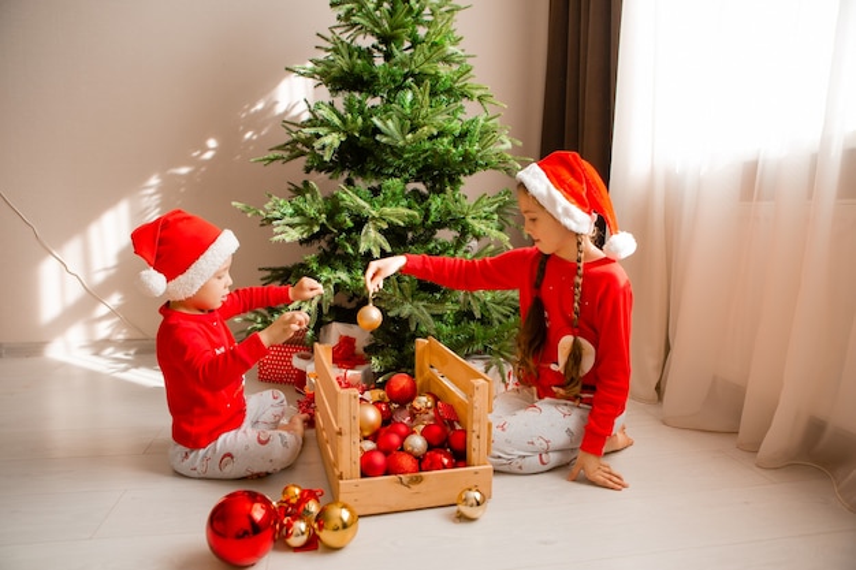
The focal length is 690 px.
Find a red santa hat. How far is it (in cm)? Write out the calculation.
Location: (576, 198)
Edges: (538, 161), (632, 252)
Apparent span = √((632 - 538)² + (252 - 161)²) = 131 px
Actual span ≈ 27.2 cm
Distance from the camera = focal length · actual span / apparent span = 690 · 27.2 / 131 = 143.3 cm
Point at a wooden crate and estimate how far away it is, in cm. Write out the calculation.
Location: (416, 484)
Edges: (322, 453), (487, 417)
Apparent span = √((487 - 322)² + (453 - 417)²) = 169 px
Actual span ≈ 33.0 cm
Distance from the camera = focal length · actual span / apparent span = 690 · 33.0 / 169 = 134.7 cm
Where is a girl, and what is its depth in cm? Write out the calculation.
Location: (554, 324)
Edges: (538, 163), (570, 477)
Apparent span = √((570 - 538)² + (477 - 163)²) = 316 px
Actual span ≈ 68.9 cm
Distance from the camera = focal length · actual span / apparent span = 690 · 68.9 / 316 = 150.4 cm
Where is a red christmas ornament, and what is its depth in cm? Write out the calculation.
Location: (242, 528)
Edges: (219, 558), (265, 496)
Apparent span = √((265 - 219)² + (558 - 496)²) = 77 px
Actual span ≈ 12.5 cm
Distance from the camera = focal length · actual span / apparent span = 690 · 12.5 / 77 = 112.0 cm
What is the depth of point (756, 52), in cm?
159.4
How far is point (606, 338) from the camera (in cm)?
147.3
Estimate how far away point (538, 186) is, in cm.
143.7
